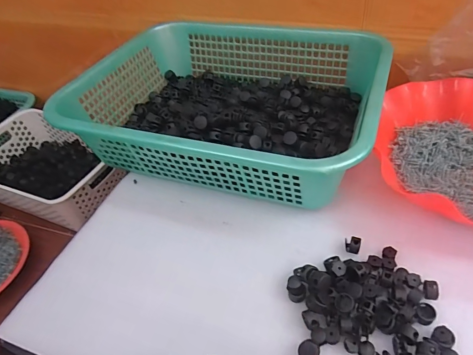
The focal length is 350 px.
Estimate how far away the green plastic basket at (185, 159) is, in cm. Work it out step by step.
Edges: (59, 89), (370, 152)
True size ≈ 42.8 cm
Apparent size = sqrt((370 - 59)^2 + (152 - 89)^2) = 317 px
Depth = focal length * true size / apparent size = 350 * 42.8 / 317 = 47.3 cm
